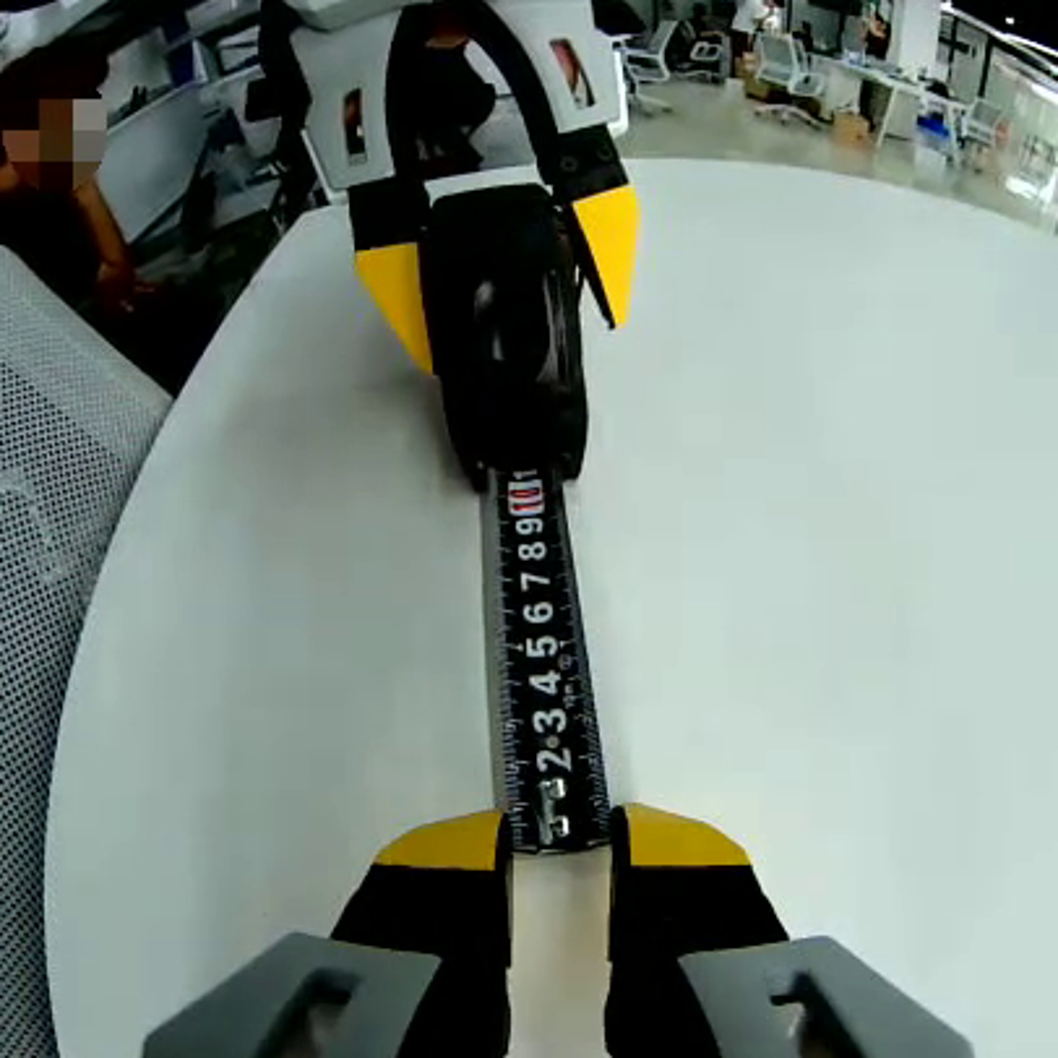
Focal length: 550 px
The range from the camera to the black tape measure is 117 mm.
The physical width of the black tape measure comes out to 22 mm.
